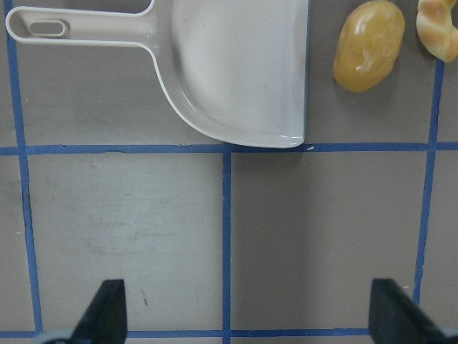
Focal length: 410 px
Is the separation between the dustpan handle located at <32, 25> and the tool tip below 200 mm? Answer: No.
